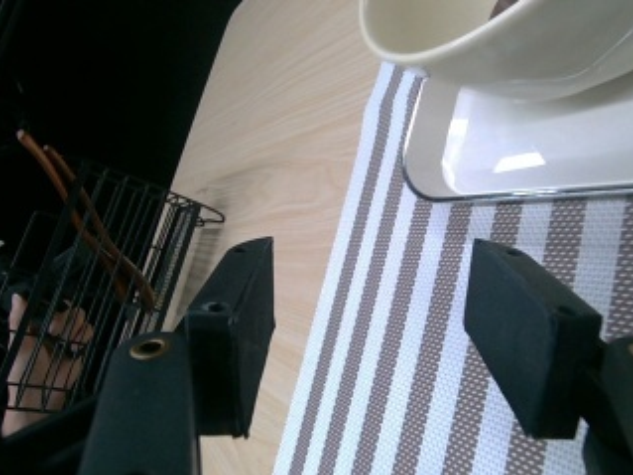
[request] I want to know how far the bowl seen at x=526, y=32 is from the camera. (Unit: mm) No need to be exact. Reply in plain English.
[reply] Looks like 99 millimeters.
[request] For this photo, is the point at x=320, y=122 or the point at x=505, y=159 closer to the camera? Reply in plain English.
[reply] Pretty sure it's the point at x=505, y=159.
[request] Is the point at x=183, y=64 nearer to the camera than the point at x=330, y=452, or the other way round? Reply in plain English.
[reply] The point at x=330, y=452 is closer to the camera.
